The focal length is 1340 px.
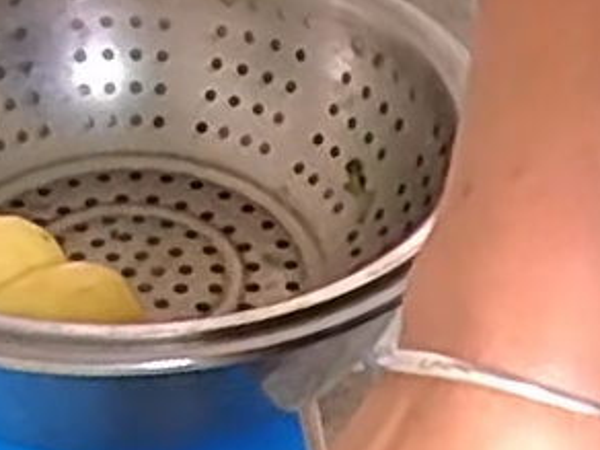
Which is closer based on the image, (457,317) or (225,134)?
(457,317)

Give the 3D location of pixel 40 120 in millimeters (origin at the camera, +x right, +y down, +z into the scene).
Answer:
(-142, -57, 730)

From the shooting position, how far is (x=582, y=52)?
0.31 meters

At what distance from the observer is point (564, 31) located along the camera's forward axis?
0.32 metres

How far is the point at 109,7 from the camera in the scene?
73.5cm

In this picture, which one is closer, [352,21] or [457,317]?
[457,317]

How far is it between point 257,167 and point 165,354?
0.860ft

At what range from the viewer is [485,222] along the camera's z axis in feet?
1.00

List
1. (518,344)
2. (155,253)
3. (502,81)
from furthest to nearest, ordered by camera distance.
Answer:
(155,253) → (502,81) → (518,344)

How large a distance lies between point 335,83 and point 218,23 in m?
0.08

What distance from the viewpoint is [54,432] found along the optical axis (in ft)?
1.83

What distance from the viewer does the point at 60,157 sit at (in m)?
0.73

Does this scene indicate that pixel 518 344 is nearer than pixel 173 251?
Yes

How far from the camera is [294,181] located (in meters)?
0.72

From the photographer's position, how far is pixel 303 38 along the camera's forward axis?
716mm

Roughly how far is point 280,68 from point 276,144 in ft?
0.14

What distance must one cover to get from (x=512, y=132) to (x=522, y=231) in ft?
0.09

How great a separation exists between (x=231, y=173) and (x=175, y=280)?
0.09 m

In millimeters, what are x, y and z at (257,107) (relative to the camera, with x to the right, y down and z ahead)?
(-23, -65, 740)

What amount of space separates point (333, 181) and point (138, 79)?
12.8cm

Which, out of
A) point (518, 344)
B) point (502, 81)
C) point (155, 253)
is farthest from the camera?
point (155, 253)

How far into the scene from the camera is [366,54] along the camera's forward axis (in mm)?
694

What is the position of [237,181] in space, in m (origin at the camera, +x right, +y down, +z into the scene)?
(-0.034, -0.023, 0.728)
